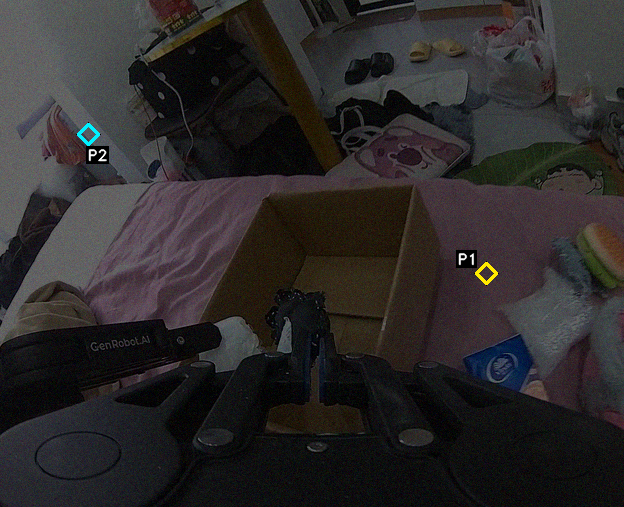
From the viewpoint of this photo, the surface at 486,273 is 273 millimeters away.
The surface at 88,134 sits 1252 millimeters from the camera.
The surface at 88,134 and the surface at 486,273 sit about 1643 millimeters from each other.
